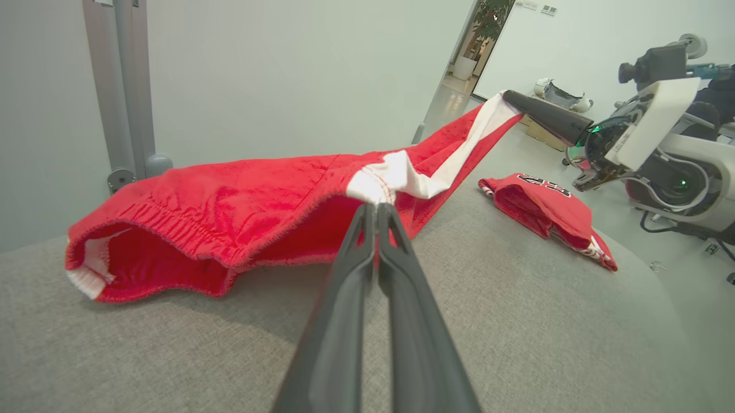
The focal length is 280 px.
The distance from the camera to pixel (298, 312) comes out to 178mm.
From the camera's viewpoint, the closer of pixel (328, 65) and pixel (60, 250) is pixel (60, 250).
The scene depth at pixel (112, 361) is 129mm.
The scene depth at pixel (291, 58) is 576mm.
From the lens, pixel (429, 70) is about 1014mm away.
A straight line from pixel (328, 65) to pixel (112, 361) would be 660mm long.
Pixel (384, 63) lies at roughly 808mm from the camera.
